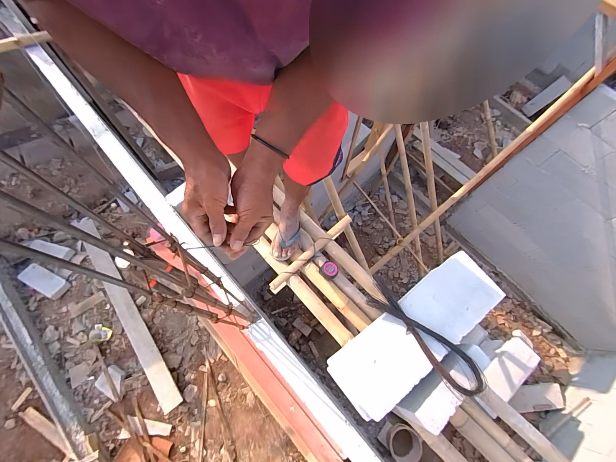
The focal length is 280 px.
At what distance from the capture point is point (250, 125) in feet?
2.95

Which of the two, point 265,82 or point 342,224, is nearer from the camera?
point 265,82

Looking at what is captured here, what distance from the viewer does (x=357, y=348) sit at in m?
0.95

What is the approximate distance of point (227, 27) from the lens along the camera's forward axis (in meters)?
0.28

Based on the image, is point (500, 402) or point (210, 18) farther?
point (500, 402)

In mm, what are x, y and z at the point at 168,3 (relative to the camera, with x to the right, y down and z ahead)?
(-124, -203, 250)

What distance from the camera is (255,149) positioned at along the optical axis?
422 millimetres

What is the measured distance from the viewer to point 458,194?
221.0cm

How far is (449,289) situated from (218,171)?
2.907 feet

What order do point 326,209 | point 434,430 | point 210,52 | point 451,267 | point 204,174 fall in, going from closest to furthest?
point 210,52
point 204,174
point 434,430
point 451,267
point 326,209

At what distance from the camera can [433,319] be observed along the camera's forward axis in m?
0.91

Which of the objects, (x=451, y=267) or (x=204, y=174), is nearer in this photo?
(x=204, y=174)

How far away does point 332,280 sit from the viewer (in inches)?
46.91

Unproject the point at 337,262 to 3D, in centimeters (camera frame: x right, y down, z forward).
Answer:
(13.2, 14.0, 123.0)

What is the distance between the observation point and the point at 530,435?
40.18 inches

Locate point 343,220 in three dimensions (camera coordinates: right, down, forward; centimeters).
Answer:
(16.3, -4.7, 128.1)

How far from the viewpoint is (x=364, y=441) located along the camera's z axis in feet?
3.35

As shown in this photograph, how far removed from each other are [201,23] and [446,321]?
3.229 feet

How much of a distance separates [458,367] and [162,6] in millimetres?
1074

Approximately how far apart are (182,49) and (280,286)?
3.119 ft

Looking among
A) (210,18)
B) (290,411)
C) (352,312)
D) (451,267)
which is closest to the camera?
(210,18)

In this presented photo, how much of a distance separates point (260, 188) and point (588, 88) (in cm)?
267.8

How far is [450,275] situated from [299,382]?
0.70 metres
